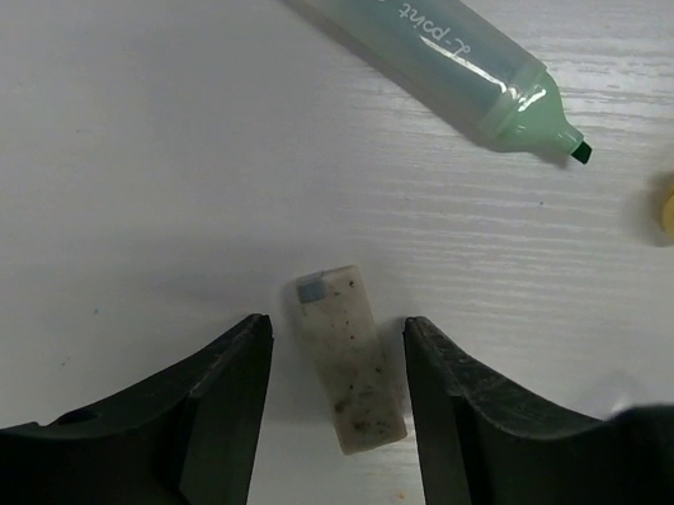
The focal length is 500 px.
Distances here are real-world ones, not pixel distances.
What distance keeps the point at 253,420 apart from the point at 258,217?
5.8 centimetres

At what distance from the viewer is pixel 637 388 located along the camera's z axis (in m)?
0.149

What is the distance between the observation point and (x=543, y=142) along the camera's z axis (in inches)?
5.33

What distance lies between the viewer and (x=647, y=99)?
0.462 feet

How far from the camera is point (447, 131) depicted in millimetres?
144

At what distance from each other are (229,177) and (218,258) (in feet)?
0.080

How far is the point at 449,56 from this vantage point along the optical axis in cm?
13.1

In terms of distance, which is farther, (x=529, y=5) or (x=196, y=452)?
(x=529, y=5)

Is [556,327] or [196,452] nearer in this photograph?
[196,452]

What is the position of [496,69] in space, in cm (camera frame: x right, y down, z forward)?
(4.2, -4.8, 13.0)

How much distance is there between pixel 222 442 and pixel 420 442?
1.75 inches

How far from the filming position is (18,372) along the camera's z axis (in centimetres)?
15.7

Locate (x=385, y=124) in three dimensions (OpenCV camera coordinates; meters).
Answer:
(0.014, -0.037, 0.145)

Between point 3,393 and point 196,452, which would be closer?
point 196,452

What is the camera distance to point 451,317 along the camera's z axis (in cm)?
15.0

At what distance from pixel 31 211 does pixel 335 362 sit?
0.335ft

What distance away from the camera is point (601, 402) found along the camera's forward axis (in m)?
0.150

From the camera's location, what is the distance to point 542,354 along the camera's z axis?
0.150 metres

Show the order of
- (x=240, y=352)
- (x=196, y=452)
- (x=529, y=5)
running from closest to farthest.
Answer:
1. (x=196, y=452)
2. (x=240, y=352)
3. (x=529, y=5)

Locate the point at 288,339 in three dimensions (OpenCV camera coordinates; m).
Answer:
(-0.015, 0.027, 0.152)

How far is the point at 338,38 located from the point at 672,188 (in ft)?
0.349

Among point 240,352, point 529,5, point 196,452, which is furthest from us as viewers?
point 529,5

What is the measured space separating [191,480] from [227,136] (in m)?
0.097
